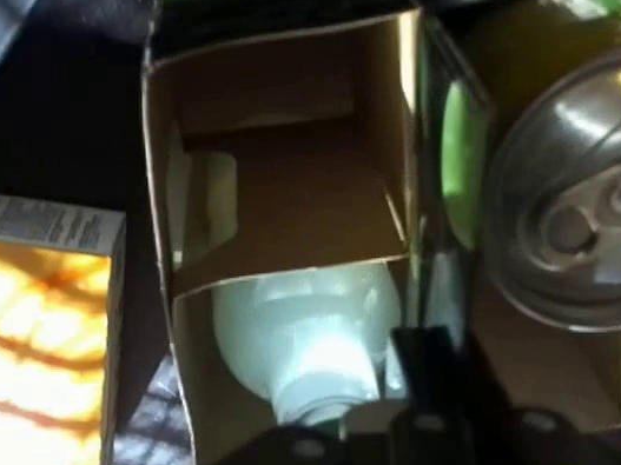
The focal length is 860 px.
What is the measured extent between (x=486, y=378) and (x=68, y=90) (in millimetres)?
354

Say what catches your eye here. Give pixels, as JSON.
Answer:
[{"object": "pale bottle", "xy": [306, 332]}]

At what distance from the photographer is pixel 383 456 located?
12.5 cm

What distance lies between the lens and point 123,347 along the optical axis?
1.757ft

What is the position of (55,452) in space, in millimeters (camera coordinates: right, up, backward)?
(-154, -133, -511)

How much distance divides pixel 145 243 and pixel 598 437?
15.41 inches

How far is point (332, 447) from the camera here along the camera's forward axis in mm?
118

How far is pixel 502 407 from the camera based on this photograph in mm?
133

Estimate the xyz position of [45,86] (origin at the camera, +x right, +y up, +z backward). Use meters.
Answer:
(-0.137, 0.075, -0.447)

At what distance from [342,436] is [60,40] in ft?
1.16

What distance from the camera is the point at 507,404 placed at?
0.14 meters

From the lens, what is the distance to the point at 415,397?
0.458 feet

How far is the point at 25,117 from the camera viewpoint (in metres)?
0.46

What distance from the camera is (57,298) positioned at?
456 millimetres
